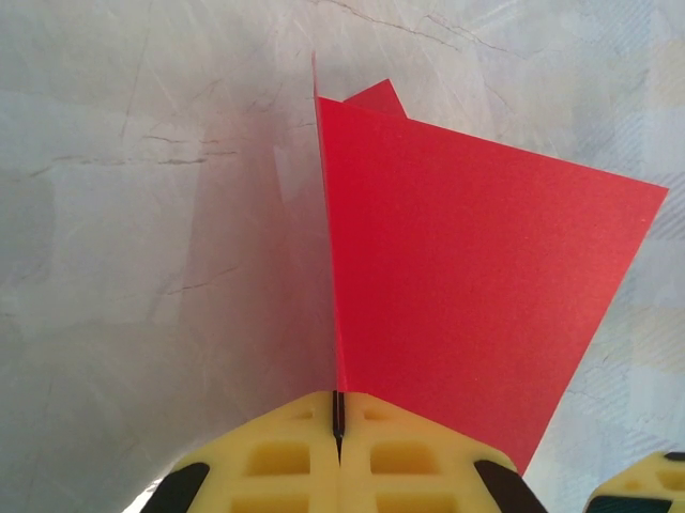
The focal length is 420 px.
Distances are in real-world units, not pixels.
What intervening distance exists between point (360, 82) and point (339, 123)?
0.74 inches

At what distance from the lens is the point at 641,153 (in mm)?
313

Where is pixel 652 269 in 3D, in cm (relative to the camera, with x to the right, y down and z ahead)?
(27.0, 1.0, 35.6)

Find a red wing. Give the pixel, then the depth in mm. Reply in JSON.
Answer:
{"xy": [460, 299], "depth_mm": 128}

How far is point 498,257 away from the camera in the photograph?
129 millimetres

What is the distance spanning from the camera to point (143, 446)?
87 mm

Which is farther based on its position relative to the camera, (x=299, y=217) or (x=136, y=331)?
(x=299, y=217)

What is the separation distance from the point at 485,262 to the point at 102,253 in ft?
0.337

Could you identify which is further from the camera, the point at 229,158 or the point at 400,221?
the point at 400,221

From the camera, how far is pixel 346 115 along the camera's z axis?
0.371 ft

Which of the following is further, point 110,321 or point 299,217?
point 299,217

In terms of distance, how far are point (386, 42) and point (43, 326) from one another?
0.118 m

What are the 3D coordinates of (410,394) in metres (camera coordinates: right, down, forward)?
(0.023, 0.042, 0.129)

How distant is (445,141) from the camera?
122mm

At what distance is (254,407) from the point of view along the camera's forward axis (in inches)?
4.11

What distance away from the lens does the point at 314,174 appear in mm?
113

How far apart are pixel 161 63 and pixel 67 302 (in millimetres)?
51

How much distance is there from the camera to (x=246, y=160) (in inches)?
3.93
